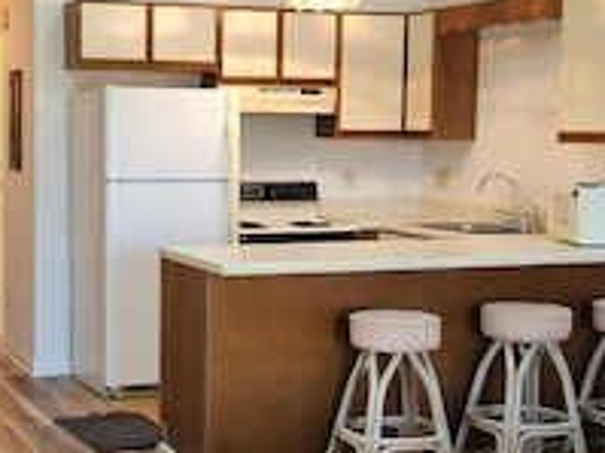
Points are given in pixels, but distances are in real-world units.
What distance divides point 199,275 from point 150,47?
82.6 inches

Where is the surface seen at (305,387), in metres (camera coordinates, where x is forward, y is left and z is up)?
(5.08, -0.01, -0.65)

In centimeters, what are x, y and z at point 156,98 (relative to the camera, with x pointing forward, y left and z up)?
(641, 75, 65)

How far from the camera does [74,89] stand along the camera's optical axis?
270 inches

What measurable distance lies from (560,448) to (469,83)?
2458 mm

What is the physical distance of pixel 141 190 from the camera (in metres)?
6.43

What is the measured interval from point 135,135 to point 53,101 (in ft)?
2.35

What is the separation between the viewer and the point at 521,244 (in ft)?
18.2

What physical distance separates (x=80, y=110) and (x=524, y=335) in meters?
2.92

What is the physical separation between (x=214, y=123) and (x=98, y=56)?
2.32ft

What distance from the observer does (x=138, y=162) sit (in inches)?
252

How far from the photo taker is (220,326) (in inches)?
193

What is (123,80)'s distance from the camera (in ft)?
22.9

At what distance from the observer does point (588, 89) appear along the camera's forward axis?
582cm

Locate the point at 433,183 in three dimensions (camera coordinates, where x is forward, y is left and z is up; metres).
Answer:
(7.69, -0.78, 0.26)

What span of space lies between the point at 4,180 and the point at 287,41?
1.99 m

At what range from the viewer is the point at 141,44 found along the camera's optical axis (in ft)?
21.9

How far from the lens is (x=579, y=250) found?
5.34m
